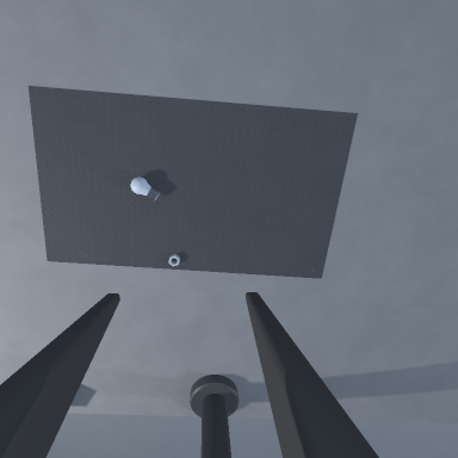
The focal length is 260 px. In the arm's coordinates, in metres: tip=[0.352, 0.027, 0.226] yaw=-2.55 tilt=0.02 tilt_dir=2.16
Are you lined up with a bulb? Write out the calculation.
Bulb: at (143, 187)
Where the gripper would land: (198, 195)
Error right in the picture ≈ -0.074 m
Error up in the picture ≈ 0.014 m
Picture right, in the arm's axes = (cos(yaw), sin(yaw)) = (cos(-2.55), sin(-2.55)) = (-0.830, -0.558)
Picture up, in the arm's axes = (-sin(yaw), cos(yaw)) = (0.558, -0.830)
Move = error right × picture right + error up × picture up = -0.074 × (-0.830, -0.558) + 0.014 × (0.558, -0.830) = (0.069, 0.030) m
New position = tip + move = (0.352, 0.027) + (0.069, 0.030) = (0.421, 0.057) m
Length of the move = √(0.069² + 0.030²) = 0.075 m
Lined up (within 0.02 m)? 0.075 ≥ 0.02, so no
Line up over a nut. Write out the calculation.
Nut: at (177, 258)
Where the gripper would land: (198, 195)
Error right in the picture ≈ -0.034 m
Error up in the picture ≈ -0.097 m
Picture right, in the arm's axes = (cos(yaw), sin(yaw)) = (cos(-2.55), sin(-2.55)) = (-0.830, -0.558)
Picture up, in the arm's axes = (-sin(yaw), cos(yaw)) = (0.558, -0.830)
Move = error right × picture right + error up × picture up = -0.034 × (-0.830, -0.558) + (-0.097) × (0.558, -0.830) = (-0.026, 0.099) m
New position = tip + move = (0.352, 0.027) + (-0.026, 0.099) = (0.326, 0.126) m
Length of the move = √((-0.026)² + 0.099²) = 0.102 m
Already lined up (within 0.02 m)? 0.102 ≥ 0.02, so no
